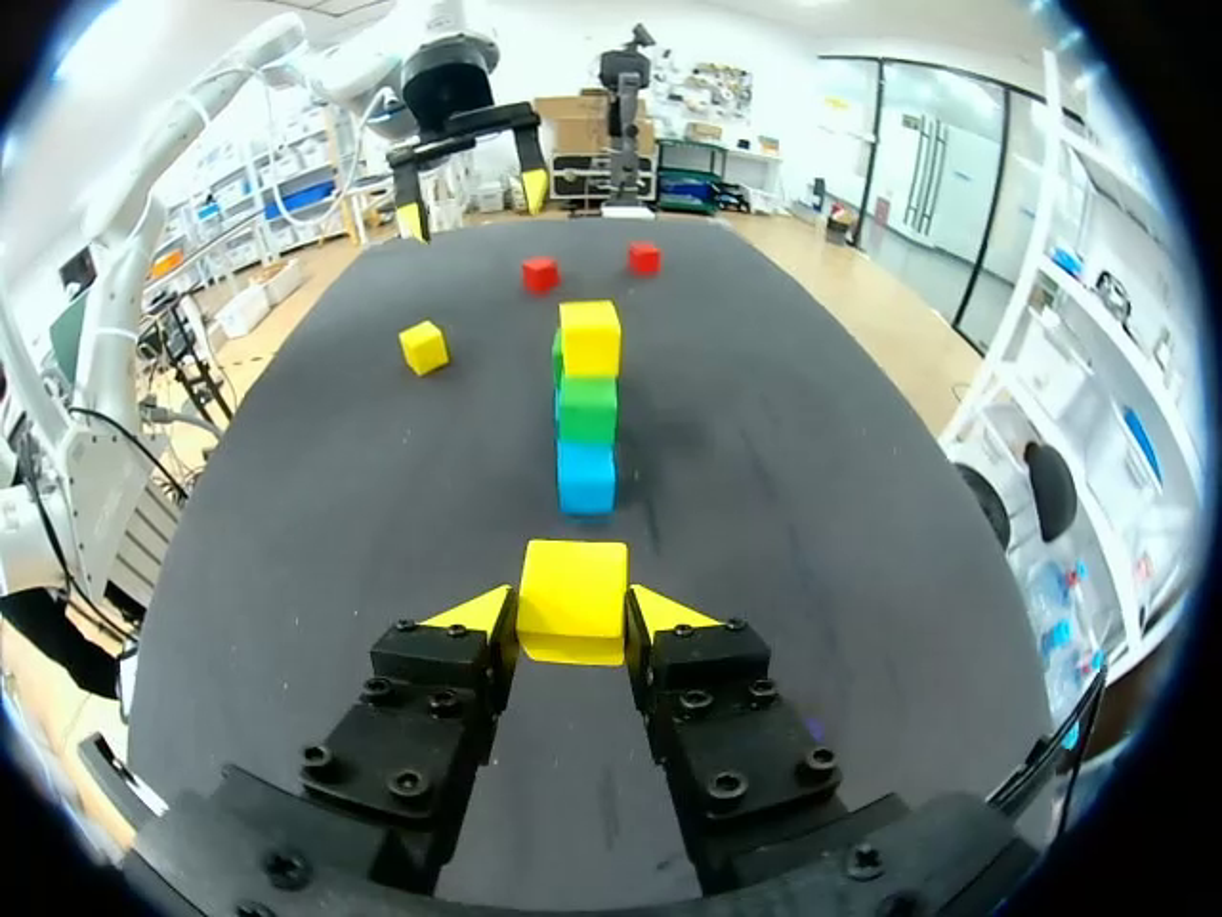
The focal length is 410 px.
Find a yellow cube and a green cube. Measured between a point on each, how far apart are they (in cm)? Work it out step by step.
Yellow cube: at (587, 323), depth ≈ 20.5 cm
Green cube: at (587, 400), depth ≈ 20.9 cm
Gap across the image ≈ 4.0 cm
Depth gap = 20.9 − 20.5 = 0.4 cm
Total distance = √(gap across the image² + depth gap²) = √(4.0² + 0.4²) = 4.0 cm
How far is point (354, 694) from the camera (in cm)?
14.9
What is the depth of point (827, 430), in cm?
27.8
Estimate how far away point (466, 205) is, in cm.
332.6
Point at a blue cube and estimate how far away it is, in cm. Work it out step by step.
Pixel: (583, 467)
Edge pixels: (587, 446), (587, 514)
Span in the image = 514 − 446 = 68 px
Real span ≈ 3.9 cm
Distance = focal length × real span / span in the image = 410 × 3.9 / 68 = 23.5 cm
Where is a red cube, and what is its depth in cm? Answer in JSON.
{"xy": [541, 272], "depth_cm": 41.0}
